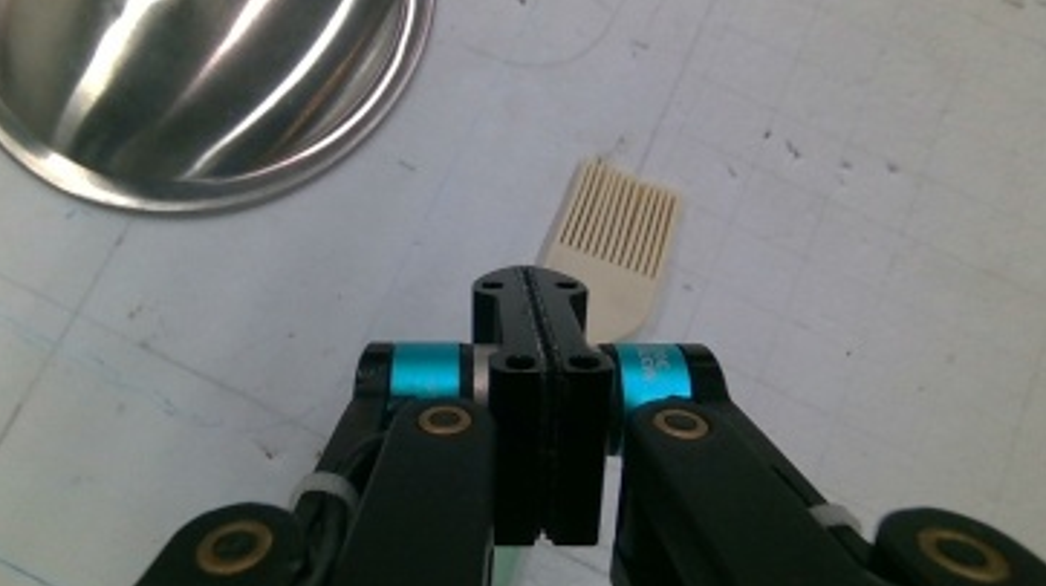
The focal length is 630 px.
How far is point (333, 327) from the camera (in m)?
0.175
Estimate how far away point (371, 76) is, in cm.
18.5
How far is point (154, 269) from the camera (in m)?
0.177
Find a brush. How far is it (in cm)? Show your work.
Location: (611, 241)
Edges: (549, 230), (663, 279)
Span in the image = √((663 − 549)² + (279 − 230)²) = 124 px
Physical span ≈ 3.5 cm
Distance = focal length × physical span / span in the image = 630 × 3.5 / 124 = 17.8 cm
